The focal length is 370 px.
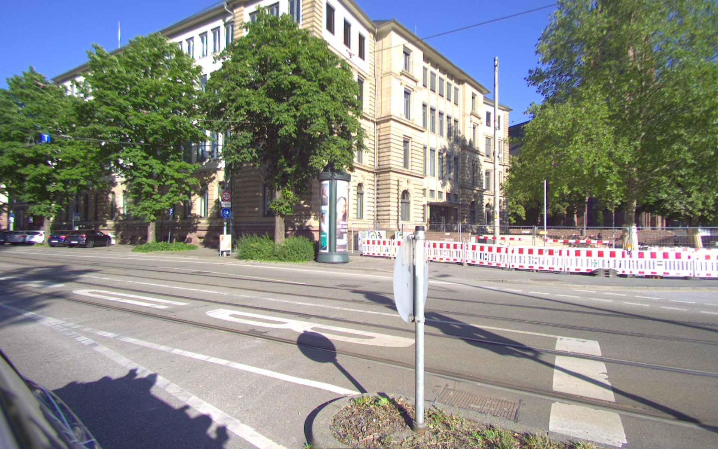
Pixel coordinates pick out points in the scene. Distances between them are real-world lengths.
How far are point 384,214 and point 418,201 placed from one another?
4.85 metres

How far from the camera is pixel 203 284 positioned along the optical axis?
10.7m

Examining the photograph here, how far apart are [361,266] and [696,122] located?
70.2 feet

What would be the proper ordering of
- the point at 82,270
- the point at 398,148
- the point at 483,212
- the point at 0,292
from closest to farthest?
the point at 0,292, the point at 82,270, the point at 398,148, the point at 483,212

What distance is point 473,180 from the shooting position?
46.5m

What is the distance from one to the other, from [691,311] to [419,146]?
30141 millimetres

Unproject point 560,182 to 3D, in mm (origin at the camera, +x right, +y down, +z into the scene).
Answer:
(15574, -3011, 28111)

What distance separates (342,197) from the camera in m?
18.4

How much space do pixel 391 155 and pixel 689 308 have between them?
26.2 m

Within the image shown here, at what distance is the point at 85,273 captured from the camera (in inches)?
536

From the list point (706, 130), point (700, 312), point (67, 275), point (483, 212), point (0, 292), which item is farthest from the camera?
point (483, 212)

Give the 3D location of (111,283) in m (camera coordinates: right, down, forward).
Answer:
(-6.85, 1.65, 10.55)

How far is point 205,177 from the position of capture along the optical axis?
104ft

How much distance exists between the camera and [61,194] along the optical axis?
122 feet

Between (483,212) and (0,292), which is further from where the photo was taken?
(483,212)

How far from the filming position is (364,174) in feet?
106

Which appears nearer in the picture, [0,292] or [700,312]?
[700,312]

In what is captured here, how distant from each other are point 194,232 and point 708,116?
35895 millimetres

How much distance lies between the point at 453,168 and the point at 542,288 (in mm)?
32964

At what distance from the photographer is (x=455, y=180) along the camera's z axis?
44077 millimetres

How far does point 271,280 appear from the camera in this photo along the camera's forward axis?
38.2ft

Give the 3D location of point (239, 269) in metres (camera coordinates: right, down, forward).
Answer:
(-4.77, 1.89, 15.63)
